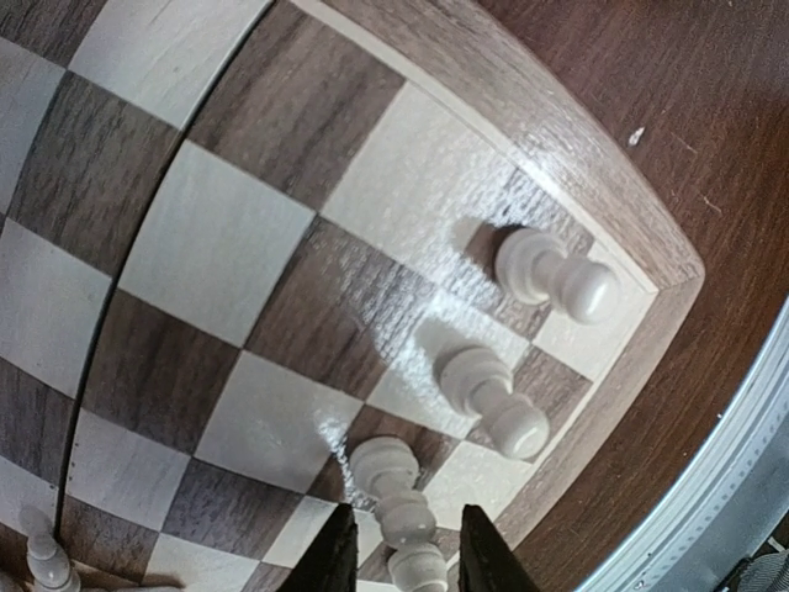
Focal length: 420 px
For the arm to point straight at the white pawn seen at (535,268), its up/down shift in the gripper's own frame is 61 millimetres up.
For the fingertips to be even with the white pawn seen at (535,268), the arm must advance 13 millimetres.
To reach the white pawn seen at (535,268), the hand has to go right.
